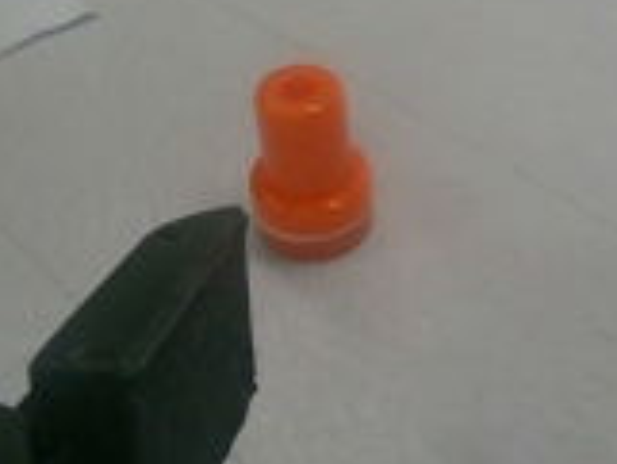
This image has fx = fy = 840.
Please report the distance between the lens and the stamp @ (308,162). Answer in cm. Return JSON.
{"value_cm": 17.1}
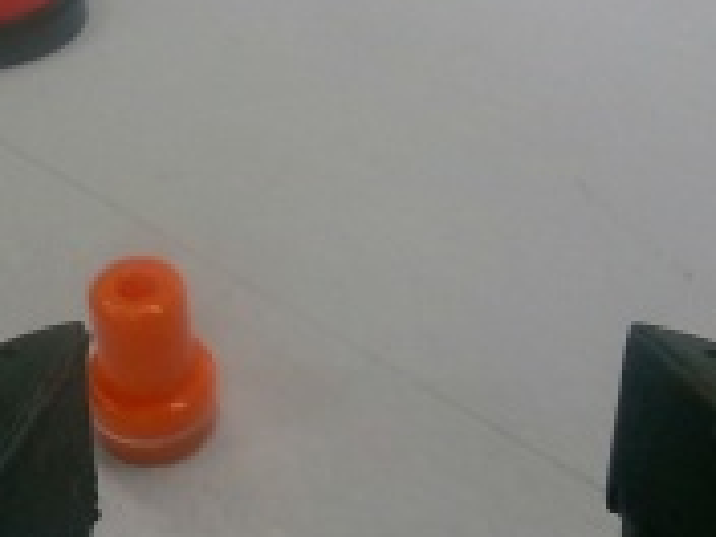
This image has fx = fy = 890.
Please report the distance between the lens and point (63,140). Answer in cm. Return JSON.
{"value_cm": 25.7}
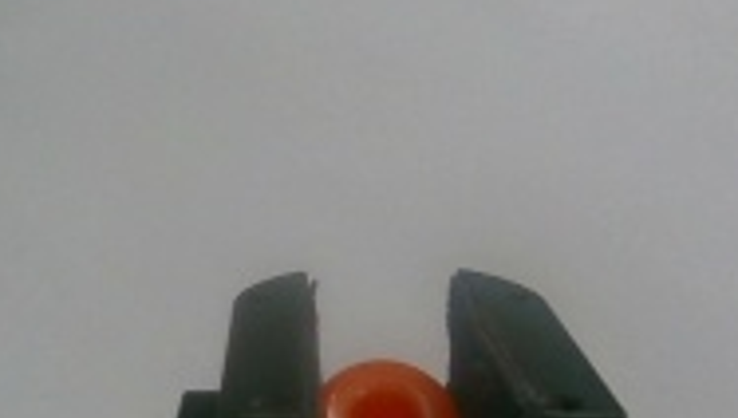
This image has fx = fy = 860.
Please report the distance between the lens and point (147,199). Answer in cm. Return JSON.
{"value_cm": 21.5}
